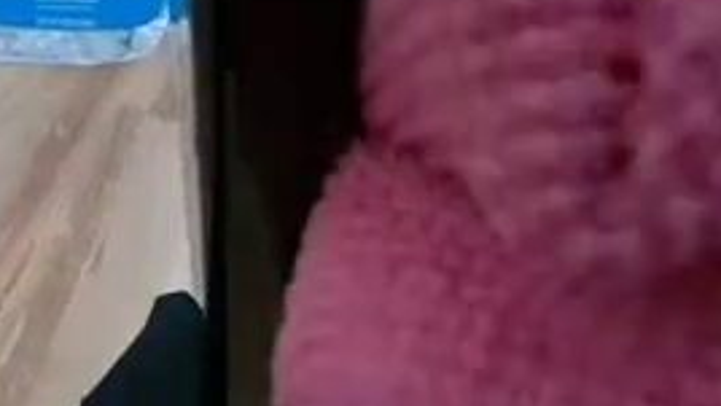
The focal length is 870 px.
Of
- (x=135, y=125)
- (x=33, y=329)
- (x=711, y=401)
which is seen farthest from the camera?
(x=135, y=125)

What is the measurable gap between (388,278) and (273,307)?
0.023m

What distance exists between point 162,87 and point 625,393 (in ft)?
1.122

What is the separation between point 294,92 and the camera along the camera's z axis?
66 mm

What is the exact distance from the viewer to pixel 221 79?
65 mm

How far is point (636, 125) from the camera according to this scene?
5.2cm

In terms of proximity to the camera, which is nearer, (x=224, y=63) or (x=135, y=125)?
(x=224, y=63)

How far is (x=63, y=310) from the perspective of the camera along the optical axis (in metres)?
0.254

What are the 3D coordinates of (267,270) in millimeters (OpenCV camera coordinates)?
(-8, 6, 76)

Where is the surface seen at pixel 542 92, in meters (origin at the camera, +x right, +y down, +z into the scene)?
(0.010, -0.006, 0.053)

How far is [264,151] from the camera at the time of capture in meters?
0.069

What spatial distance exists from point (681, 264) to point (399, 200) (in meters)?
0.017

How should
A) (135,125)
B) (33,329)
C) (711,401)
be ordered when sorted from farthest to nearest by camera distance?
(135,125), (33,329), (711,401)

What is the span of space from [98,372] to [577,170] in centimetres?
21.4

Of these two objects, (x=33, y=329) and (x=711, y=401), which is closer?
(x=711, y=401)

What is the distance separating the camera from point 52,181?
0.298m

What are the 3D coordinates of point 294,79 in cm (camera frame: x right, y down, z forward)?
(-0.5, -0.9, 6.5)

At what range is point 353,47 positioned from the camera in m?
0.064

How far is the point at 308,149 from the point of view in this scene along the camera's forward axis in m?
0.069

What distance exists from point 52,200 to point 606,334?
0.873 feet

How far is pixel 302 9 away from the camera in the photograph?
0.201 ft

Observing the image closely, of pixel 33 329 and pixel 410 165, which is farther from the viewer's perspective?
pixel 33 329
